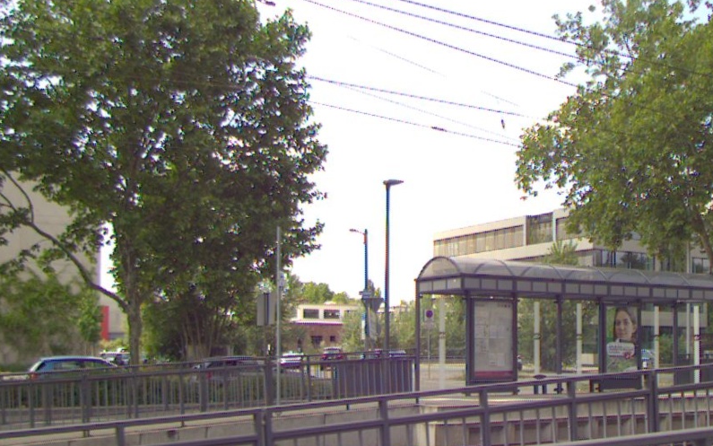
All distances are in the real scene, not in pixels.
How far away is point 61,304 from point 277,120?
41.9 metres

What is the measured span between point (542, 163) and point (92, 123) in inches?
834

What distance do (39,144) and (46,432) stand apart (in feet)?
40.8

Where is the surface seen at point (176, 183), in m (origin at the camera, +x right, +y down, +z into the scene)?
(-4.93, -0.99, 25.05)

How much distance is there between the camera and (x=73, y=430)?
12.7m

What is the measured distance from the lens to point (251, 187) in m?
25.7

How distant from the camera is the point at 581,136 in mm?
35058

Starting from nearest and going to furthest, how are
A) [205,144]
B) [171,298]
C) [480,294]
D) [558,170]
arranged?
[480,294] → [205,144] → [171,298] → [558,170]

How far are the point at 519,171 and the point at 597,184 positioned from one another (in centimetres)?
409

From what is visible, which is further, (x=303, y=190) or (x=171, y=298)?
(x=171, y=298)

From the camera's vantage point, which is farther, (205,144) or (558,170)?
(558,170)

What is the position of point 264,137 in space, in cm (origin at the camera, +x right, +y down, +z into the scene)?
(-253, -223, 2535)

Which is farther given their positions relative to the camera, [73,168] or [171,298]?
[171,298]

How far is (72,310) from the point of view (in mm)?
59197

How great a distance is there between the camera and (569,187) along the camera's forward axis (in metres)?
39.3

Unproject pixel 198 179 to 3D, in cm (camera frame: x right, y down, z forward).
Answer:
(-433, -110, 2516)

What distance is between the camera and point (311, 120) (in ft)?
90.6

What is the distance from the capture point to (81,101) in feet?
86.2

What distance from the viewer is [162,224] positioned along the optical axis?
25910 mm

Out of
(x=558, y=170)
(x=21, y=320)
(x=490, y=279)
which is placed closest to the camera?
(x=490, y=279)

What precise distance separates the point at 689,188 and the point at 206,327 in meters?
21.0

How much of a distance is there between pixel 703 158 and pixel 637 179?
562 centimetres

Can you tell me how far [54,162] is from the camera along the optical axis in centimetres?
2623
